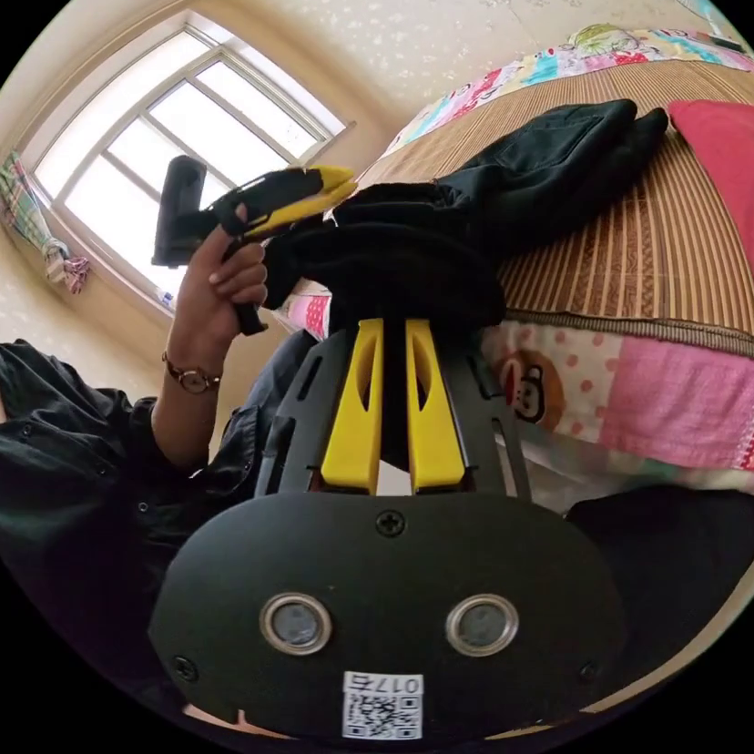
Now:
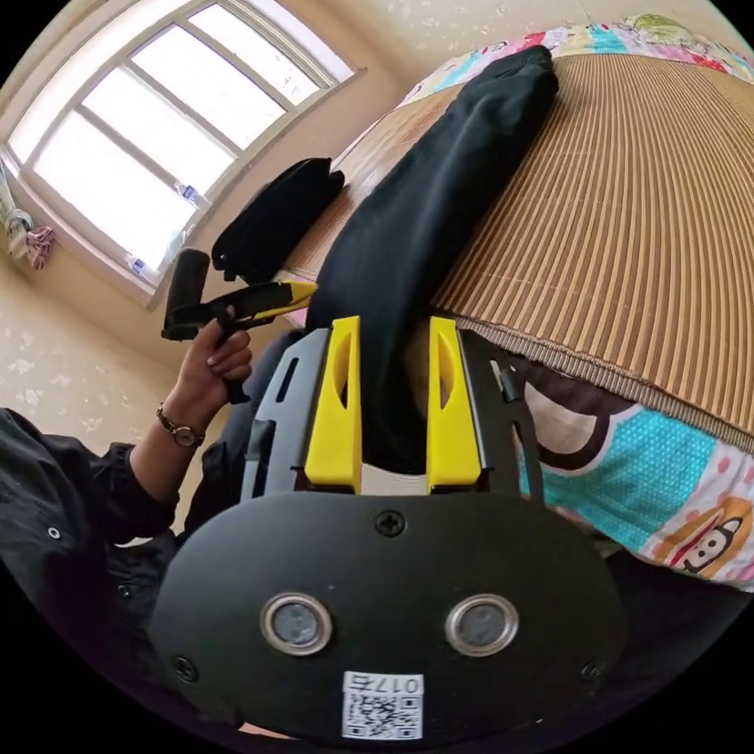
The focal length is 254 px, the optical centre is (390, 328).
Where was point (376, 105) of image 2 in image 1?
[367, 154]
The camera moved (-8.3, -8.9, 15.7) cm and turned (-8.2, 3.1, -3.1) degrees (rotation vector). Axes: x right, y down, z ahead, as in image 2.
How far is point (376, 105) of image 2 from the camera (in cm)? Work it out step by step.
Match in image 1: (367, 154)
Lens distortion: too large to triangulate
Depth by eye ≈ 122.1 cm
